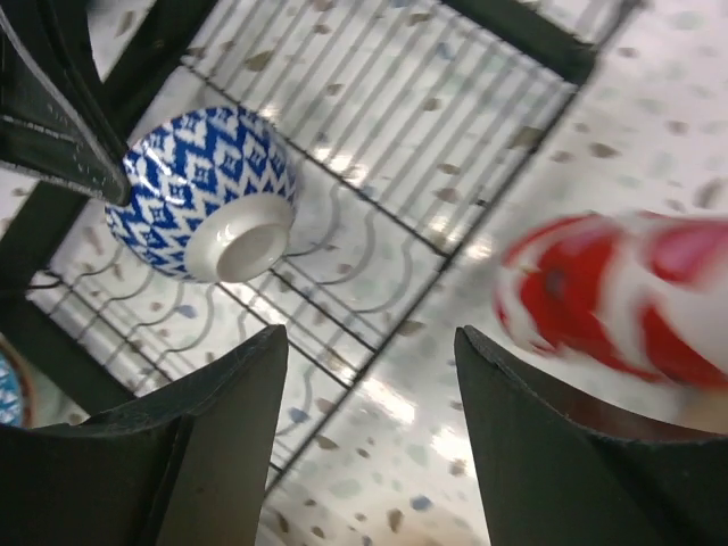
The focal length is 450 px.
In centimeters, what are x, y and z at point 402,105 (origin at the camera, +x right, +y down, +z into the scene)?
(2.3, -13.9, 35.6)

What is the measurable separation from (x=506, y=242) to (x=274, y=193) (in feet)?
0.605

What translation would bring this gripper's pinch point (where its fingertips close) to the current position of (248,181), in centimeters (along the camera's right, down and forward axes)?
(-6.3, -6.9, 8.3)

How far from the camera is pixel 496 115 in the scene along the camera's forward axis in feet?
1.122

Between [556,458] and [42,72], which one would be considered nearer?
[556,458]

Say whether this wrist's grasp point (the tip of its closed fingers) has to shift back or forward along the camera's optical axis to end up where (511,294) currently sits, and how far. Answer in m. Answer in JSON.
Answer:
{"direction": "forward", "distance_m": 0.035}

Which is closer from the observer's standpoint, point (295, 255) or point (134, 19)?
point (295, 255)

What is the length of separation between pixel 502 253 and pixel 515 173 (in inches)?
2.41

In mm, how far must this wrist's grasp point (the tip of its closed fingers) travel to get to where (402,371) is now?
218

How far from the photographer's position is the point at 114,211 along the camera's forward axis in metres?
0.230

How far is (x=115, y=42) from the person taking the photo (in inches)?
15.87

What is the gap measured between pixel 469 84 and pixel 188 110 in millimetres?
241

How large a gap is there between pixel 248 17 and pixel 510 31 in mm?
218

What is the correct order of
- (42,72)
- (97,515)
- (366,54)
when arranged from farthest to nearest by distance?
(366,54)
(42,72)
(97,515)

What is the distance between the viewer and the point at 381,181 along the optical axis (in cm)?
36.0

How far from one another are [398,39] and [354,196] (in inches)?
5.11

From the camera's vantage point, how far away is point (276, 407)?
0.137 meters

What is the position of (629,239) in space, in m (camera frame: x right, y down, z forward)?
(0.072, -0.011, 0.124)

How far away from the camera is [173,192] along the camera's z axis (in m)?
0.219

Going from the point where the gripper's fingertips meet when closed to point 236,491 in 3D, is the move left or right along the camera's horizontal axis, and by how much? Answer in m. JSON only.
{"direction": "left", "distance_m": 0.029}

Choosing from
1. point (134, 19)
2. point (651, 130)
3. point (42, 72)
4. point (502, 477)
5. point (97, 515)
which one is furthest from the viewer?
point (134, 19)

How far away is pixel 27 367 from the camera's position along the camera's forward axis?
36.3 cm

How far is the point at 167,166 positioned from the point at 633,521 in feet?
0.743

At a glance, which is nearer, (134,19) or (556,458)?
(556,458)

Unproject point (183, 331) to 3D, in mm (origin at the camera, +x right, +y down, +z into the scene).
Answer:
(-167, 46, 394)

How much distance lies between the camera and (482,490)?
11.2cm

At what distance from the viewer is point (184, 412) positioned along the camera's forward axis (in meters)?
0.078
